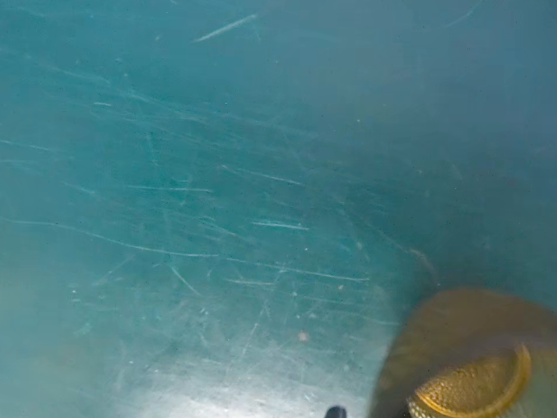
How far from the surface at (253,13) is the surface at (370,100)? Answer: About 5.7cm.
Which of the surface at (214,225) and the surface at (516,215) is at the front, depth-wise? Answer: The surface at (516,215).
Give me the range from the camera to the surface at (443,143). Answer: About 14.4cm.
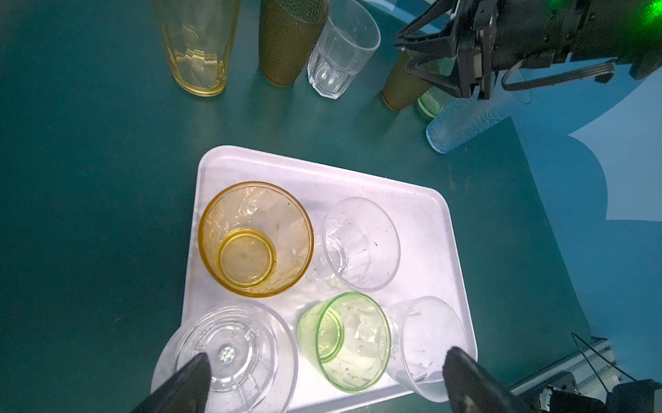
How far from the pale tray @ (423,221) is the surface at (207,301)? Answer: About 32.2cm.
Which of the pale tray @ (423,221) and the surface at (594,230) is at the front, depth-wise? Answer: The pale tray @ (423,221).
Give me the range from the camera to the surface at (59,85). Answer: About 22.0cm.
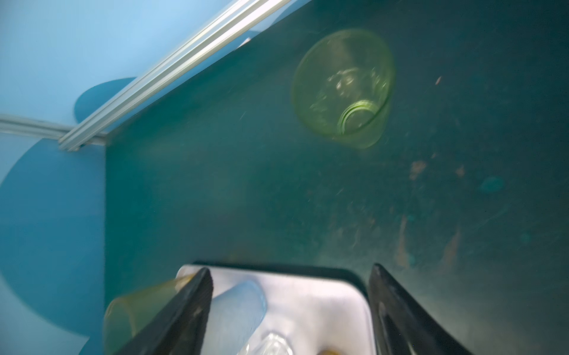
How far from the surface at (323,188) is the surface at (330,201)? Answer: About 2.0cm.
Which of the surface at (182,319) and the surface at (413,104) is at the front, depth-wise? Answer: The surface at (182,319).
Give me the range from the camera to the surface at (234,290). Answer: About 31.5cm.
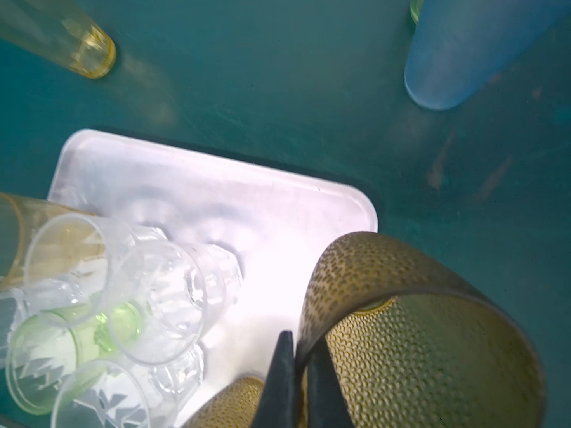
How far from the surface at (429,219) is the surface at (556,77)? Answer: About 17.0cm.
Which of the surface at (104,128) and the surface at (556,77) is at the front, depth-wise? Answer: The surface at (556,77).
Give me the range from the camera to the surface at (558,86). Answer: About 22.8cm.
